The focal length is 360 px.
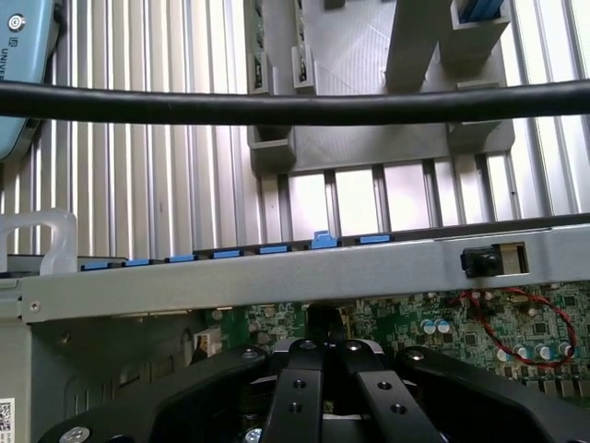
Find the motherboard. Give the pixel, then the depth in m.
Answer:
(415, 323), 0.260 m

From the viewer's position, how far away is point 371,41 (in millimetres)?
305

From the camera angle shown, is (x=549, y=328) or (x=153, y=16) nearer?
(x=549, y=328)

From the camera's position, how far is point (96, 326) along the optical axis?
17.7 centimetres

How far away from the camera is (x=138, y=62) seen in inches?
13.58

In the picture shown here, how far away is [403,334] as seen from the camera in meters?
0.26

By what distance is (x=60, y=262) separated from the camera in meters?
0.17

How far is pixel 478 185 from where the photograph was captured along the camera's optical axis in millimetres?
283

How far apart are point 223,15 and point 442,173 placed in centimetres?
24.6

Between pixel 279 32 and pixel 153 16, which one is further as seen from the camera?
pixel 153 16

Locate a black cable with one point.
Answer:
(295, 105)

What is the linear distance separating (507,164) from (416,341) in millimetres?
154

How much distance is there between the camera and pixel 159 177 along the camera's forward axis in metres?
0.33

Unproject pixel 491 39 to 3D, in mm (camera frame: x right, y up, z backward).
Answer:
(147, 139, -267)

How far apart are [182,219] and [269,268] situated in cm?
21.5

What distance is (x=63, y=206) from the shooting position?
1.116 feet

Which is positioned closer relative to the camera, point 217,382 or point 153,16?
point 217,382

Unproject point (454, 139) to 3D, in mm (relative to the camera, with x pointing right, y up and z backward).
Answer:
(124, 66, -278)

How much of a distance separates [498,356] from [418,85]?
0.696 ft
